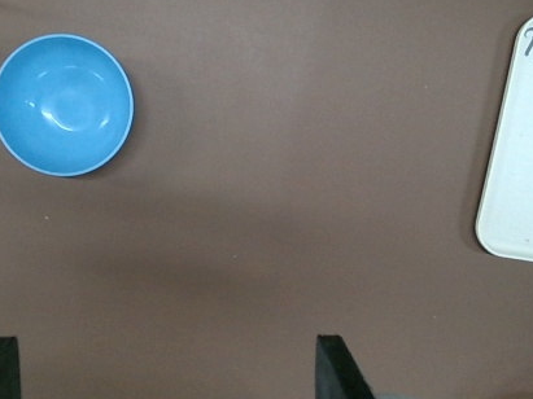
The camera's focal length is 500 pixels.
Question: Tell me how far into the scene the blue bowl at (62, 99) sits, measured from the camera. Report lengths in cm. Tell me briefly.
Answer: Roughly 51 centimeters from the viewpoint.

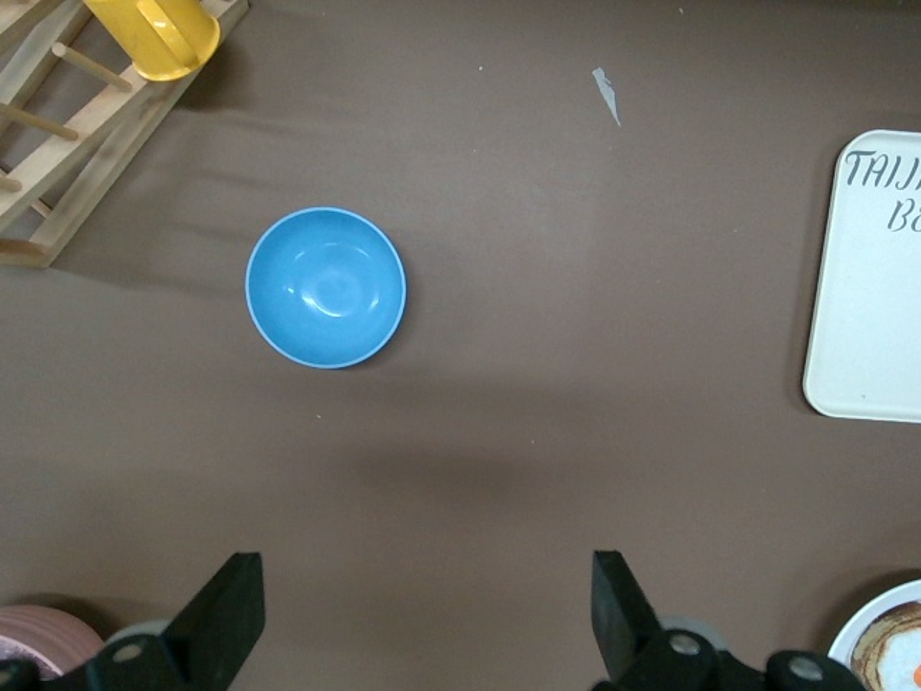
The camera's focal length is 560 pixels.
Question: Tell me how far into the scene the blue bowl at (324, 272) sits, measured from the camera. Report lengths in cm. Tell me briefly.
Answer: Roughly 50 centimeters from the viewpoint.

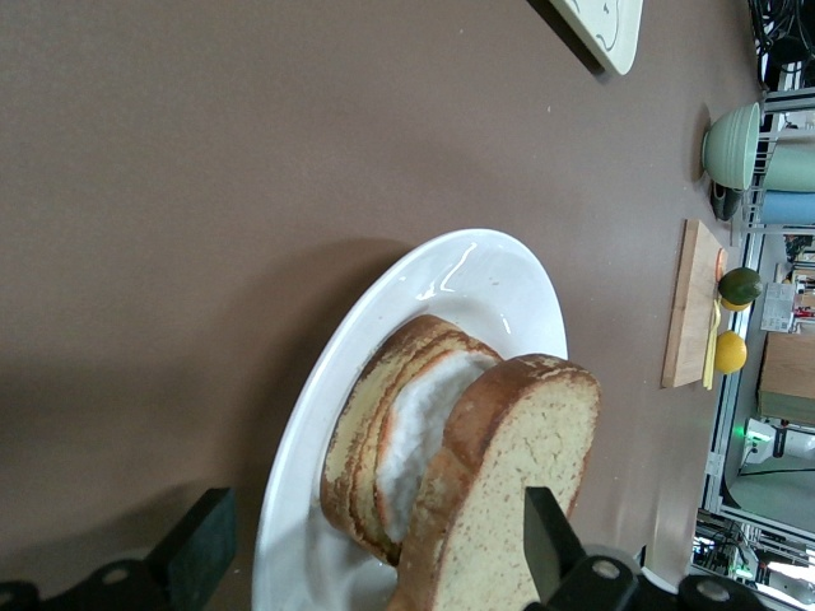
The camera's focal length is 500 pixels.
Question: Tell me how far into the scene the plate at (476, 279) sits, measured from the camera. Report lengths in cm. Tell me briefly.
Answer: Roughly 23 centimeters from the viewpoint.

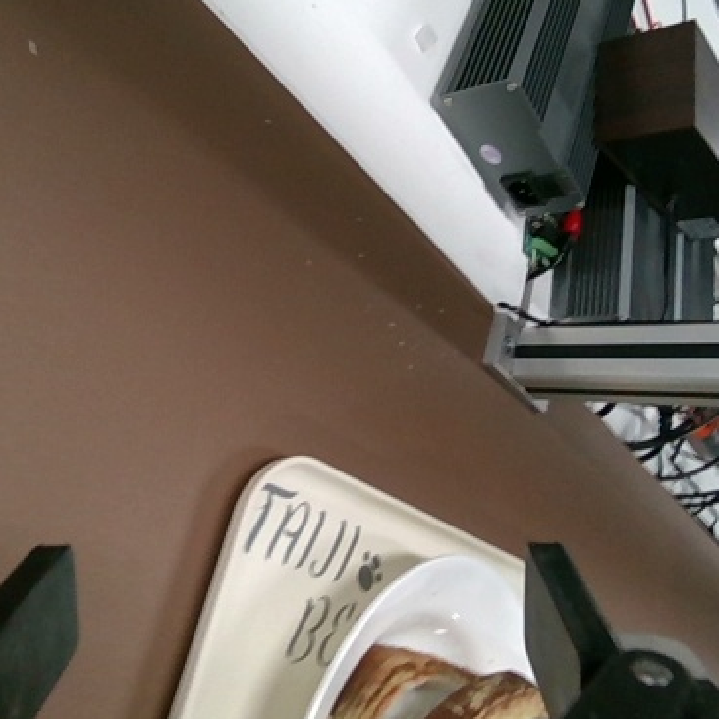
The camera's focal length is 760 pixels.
Question: Tell me how far into the scene the plate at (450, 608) sits, measured from the camera. Report lengths in cm. Tell me briefly.
Answer: Roughly 42 centimeters from the viewpoint.

